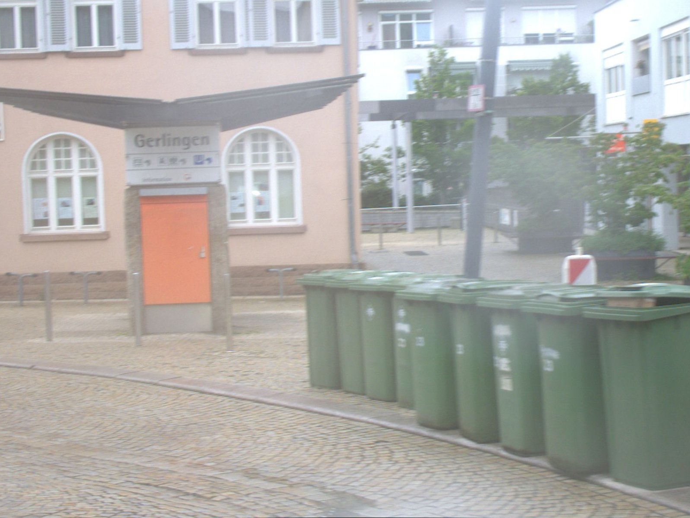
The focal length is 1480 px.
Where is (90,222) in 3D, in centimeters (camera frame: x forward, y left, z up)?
(3025, 521, 74)

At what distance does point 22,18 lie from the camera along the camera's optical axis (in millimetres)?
29988

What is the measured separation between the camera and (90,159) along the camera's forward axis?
3016 centimetres

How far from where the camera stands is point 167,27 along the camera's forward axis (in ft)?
98.0

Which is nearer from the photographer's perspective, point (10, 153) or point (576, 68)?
point (10, 153)

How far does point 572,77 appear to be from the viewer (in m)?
73.5

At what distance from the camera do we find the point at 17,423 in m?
13.3

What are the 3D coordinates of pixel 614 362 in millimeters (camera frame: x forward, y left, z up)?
(8215, -1501, -574)

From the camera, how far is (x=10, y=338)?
21.0 metres

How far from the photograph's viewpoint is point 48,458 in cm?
1112

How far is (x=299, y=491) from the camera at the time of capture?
936cm

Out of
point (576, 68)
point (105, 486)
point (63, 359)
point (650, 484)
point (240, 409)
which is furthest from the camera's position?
point (576, 68)

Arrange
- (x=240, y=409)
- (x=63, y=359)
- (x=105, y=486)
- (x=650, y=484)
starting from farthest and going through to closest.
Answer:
(x=63, y=359) > (x=240, y=409) > (x=105, y=486) > (x=650, y=484)

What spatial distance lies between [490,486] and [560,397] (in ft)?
2.51

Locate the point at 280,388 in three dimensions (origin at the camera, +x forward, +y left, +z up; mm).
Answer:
(14243, 623, -1239)

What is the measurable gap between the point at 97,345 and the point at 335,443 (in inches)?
368

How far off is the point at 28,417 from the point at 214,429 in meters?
2.36

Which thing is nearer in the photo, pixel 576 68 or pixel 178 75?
pixel 178 75

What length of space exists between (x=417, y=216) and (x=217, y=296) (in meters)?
50.0

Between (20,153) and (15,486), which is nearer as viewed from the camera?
(15,486)

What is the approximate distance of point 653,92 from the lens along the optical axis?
4307 cm

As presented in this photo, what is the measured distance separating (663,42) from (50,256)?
19862 mm

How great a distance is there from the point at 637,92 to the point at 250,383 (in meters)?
33.7
